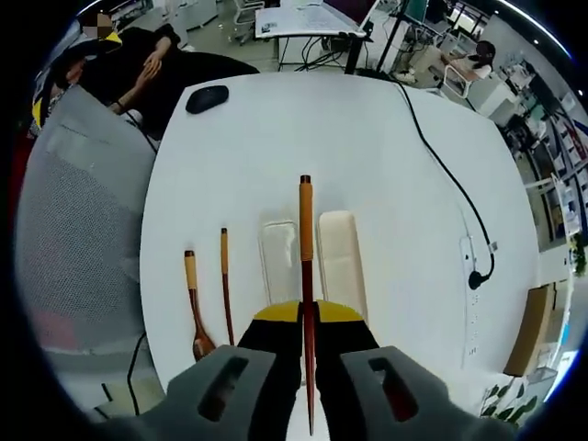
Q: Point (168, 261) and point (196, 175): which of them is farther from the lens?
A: Point (196, 175).
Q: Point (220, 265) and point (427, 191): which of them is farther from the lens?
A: Point (427, 191).
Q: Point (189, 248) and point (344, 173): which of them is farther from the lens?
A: Point (344, 173).
